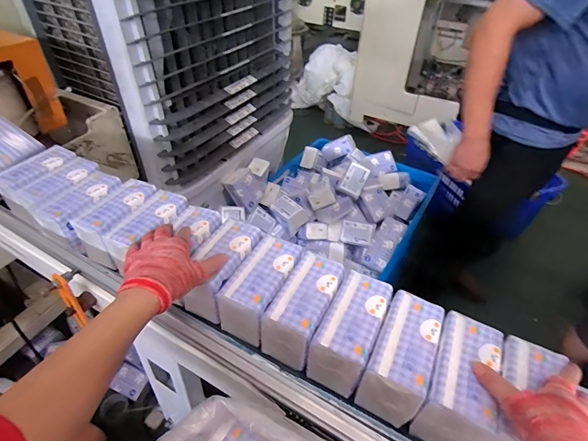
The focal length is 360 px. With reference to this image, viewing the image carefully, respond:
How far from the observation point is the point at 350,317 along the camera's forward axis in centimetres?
41.4

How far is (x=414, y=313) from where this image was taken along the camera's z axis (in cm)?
42.6

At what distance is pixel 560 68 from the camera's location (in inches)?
32.70

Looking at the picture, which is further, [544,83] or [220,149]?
[220,149]

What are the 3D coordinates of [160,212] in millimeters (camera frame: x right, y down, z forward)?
(-200, -11, 532)

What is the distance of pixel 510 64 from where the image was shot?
0.90 meters

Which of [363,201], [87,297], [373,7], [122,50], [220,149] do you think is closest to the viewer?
[87,297]

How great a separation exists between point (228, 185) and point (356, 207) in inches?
19.42

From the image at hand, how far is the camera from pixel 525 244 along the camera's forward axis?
7.746ft

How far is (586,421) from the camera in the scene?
29.7 cm

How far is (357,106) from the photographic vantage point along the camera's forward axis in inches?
93.76

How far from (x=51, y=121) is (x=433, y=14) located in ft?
7.42

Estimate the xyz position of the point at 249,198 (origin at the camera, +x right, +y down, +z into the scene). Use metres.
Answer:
(-0.150, -0.075, 1.197)

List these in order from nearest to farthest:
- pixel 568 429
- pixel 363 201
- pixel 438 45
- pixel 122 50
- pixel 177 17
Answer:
1. pixel 568 429
2. pixel 122 50
3. pixel 177 17
4. pixel 363 201
5. pixel 438 45

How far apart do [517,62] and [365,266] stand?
0.71m

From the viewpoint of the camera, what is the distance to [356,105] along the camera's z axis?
238.4 cm

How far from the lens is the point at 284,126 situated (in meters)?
1.40

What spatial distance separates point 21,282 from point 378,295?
152.8 centimetres

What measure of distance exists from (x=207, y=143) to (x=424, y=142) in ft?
4.28

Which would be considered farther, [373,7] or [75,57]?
[373,7]

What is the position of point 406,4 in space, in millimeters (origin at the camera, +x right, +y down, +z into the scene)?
(600, -1148, 1896)

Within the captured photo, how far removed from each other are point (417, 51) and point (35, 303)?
2.54 metres
